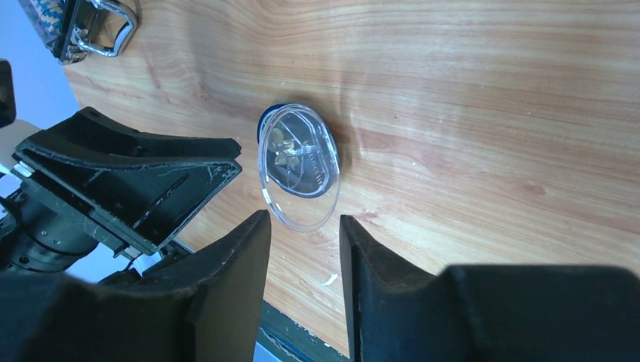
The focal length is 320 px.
| measured depth of the surface at column 204, row 78 | 297 millimeters |
| depth excess of the surface at column 567, row 162 over the surface at column 456, row 286 | 113 millimeters |
| the surface at column 562, row 259 range from camera | 166 millimeters |
| closer: the surface at column 106, row 222 or the surface at column 216, row 15 | The surface at column 106, row 222 |
